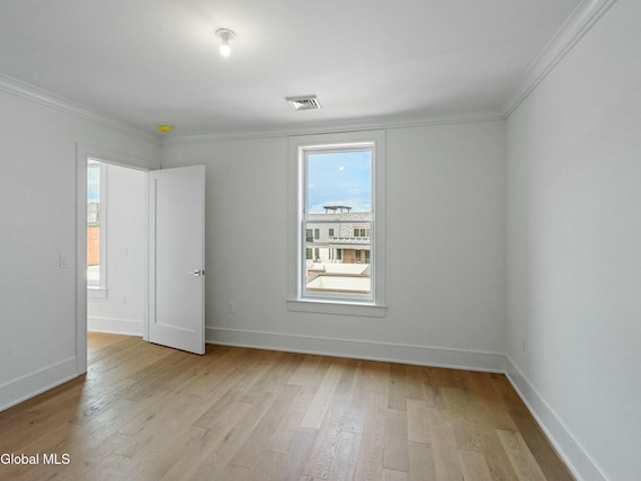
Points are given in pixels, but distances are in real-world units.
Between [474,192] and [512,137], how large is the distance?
0.57 m

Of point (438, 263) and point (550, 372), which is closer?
point (550, 372)

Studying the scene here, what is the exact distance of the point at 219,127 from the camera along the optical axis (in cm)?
387

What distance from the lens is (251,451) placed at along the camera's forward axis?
2115 millimetres

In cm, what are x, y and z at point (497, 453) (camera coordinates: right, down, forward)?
(109, 131, 212)

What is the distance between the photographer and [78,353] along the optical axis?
319cm

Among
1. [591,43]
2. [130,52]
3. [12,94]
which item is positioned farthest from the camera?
[12,94]

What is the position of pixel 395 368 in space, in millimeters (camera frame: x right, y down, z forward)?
(755, 1287, 3430)

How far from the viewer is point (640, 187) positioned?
4.75ft

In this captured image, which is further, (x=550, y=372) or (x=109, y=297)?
(x=109, y=297)

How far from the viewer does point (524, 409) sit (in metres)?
2.63

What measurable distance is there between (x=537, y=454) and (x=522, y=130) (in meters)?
2.36

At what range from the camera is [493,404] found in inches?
107

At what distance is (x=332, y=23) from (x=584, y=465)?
9.10 feet

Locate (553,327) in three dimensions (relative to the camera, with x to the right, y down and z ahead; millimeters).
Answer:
(1539, 573, 2276)

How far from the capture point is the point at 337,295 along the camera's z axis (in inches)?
154

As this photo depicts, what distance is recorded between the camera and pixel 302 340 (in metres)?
3.87

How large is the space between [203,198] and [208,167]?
1.80 feet

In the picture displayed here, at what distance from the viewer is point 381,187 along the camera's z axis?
363 cm

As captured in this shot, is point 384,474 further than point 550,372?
No

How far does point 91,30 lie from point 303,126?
2.13 meters

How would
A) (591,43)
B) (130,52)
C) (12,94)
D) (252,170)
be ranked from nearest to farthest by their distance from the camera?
(591,43)
(130,52)
(12,94)
(252,170)

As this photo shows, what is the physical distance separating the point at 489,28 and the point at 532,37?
0.32 meters
